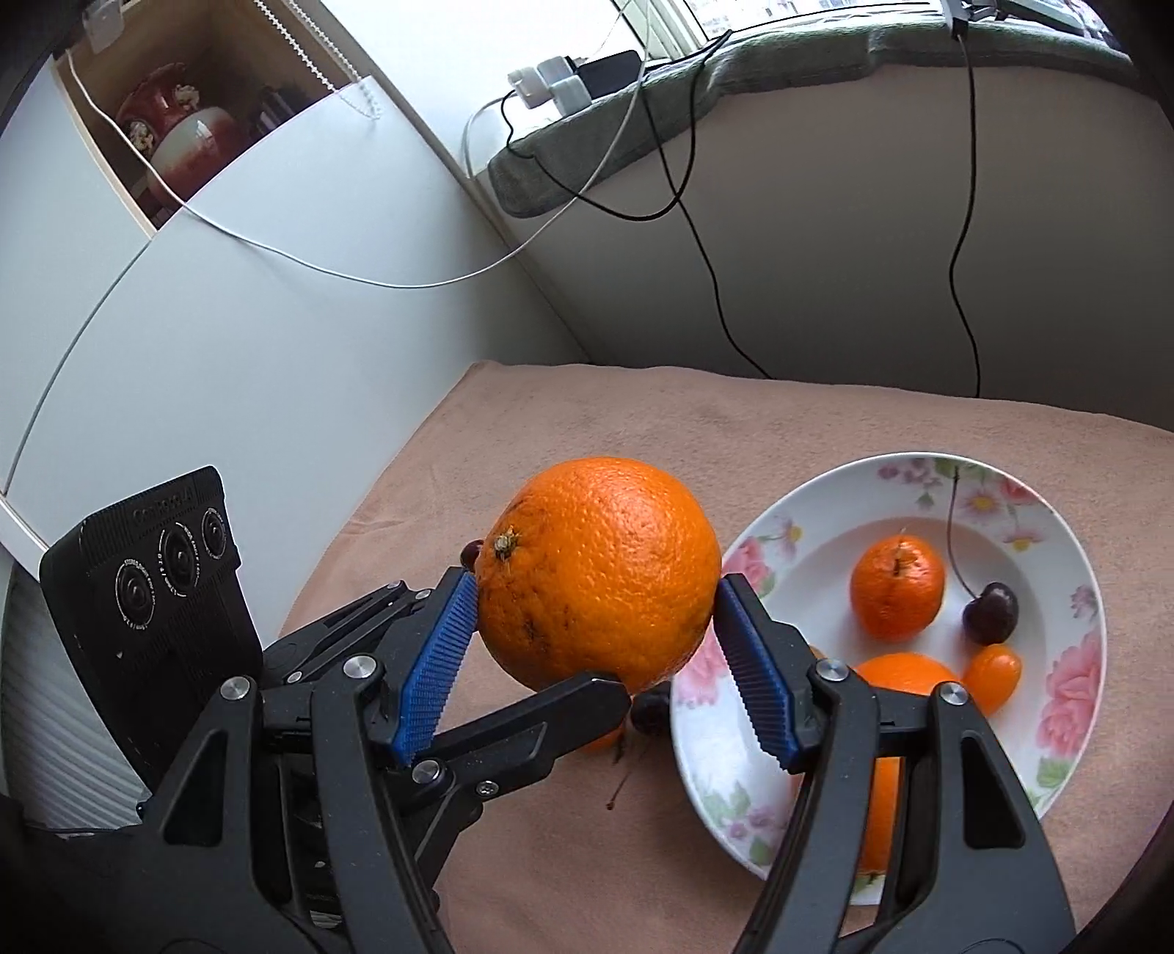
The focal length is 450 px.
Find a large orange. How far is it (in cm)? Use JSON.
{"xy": [596, 568], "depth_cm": 10.0}
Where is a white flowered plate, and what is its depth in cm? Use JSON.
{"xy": [797, 555], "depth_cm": 17.8}
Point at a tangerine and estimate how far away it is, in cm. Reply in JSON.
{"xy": [899, 577], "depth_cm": 13.1}
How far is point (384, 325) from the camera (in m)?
0.441
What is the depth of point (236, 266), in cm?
30.7
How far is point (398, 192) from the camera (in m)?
0.411
